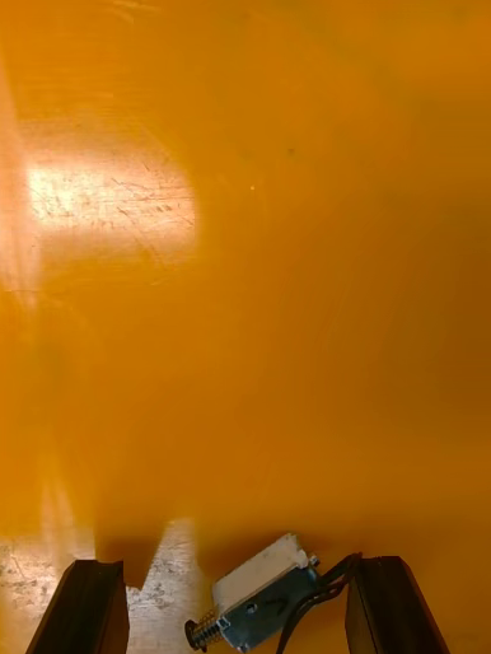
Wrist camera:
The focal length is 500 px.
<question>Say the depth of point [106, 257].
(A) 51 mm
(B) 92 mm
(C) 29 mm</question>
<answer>(B)</answer>
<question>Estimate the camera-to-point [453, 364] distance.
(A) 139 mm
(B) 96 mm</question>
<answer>(B)</answer>
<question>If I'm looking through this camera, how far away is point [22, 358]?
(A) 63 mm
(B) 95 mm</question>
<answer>(B)</answer>
